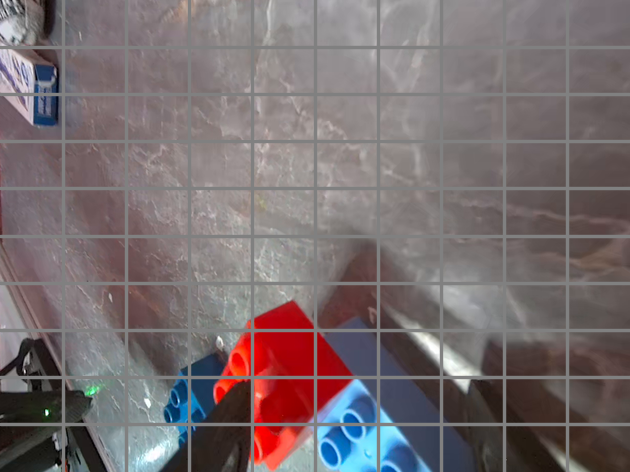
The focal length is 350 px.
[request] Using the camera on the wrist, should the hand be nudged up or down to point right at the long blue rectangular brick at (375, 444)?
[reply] Down.
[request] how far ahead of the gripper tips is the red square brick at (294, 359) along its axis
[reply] ~1.3 cm.
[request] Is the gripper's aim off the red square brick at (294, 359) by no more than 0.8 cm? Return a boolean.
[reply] False
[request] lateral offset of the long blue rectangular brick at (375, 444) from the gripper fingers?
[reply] Right by 0.5 cm.
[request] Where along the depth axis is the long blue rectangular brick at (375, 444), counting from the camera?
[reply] ~10.3 cm.
